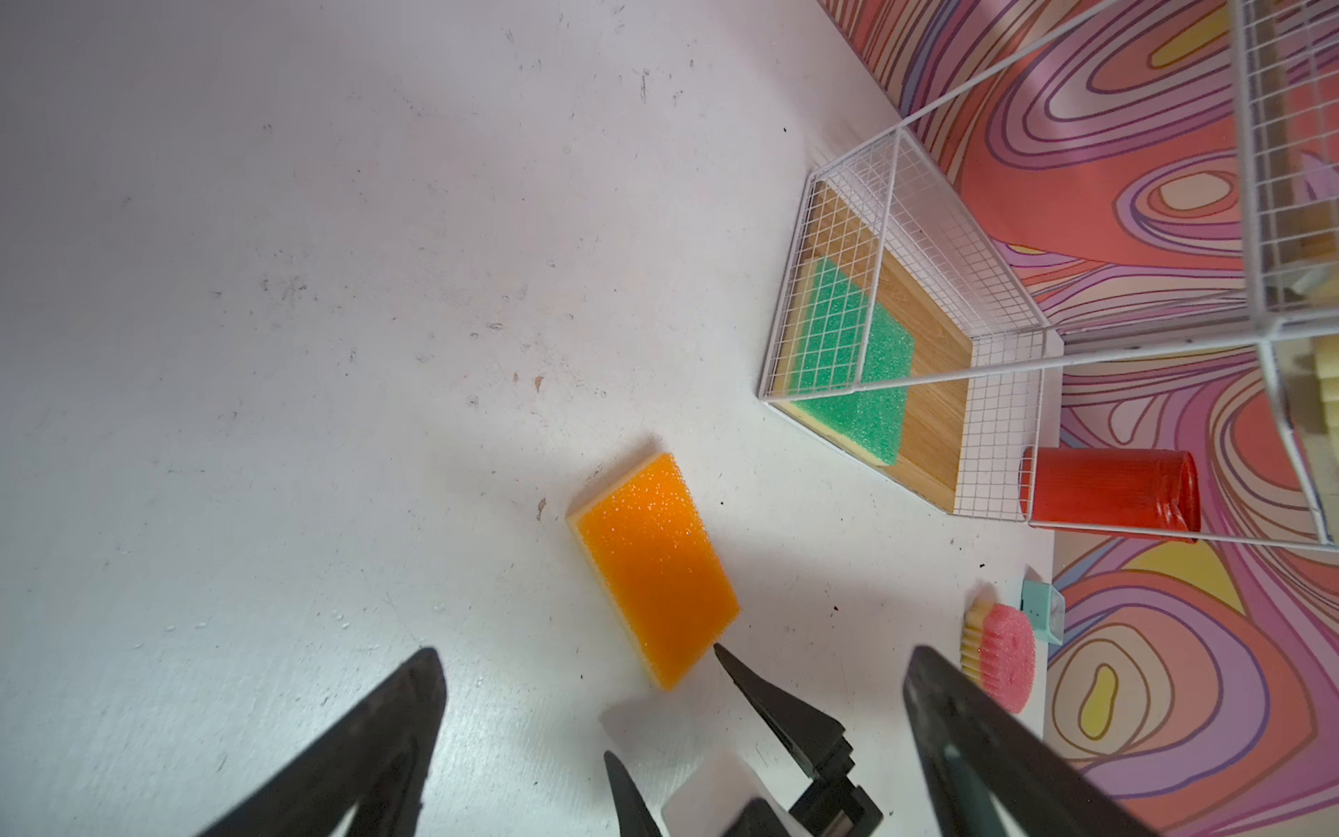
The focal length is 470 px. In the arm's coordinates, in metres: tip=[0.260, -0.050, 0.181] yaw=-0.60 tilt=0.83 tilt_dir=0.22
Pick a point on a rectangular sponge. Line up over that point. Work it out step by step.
Rectangular sponge: pixel (639, 530)
Where the gripper would land: (467, 550)
Gap right in the picture ≈ 0.090 m
Gap up in the picture ≈ 0.003 m
Picture right, in the arm's axes = (cos(yaw), sin(yaw)) = (cos(-0.60), sin(-0.60)) = (0.825, -0.565)
Picture up, in the arm's axes = (-sin(yaw), cos(yaw)) = (0.565, 0.825)
Move = gap right * picture right + gap up * picture up = 0.090 * (0.825, -0.565) + 0.003 * (0.565, 0.825) = (0.076, -0.048) m
Target = tip + move = (0.260, -0.050) + (0.076, -0.048) = (0.336, -0.098) m
Length of the move = sqrt(0.076^2 + (-0.048)^2) = 0.090 m
Lined up before moving (within 0.02 m)? 0.090 >= 0.02, so no
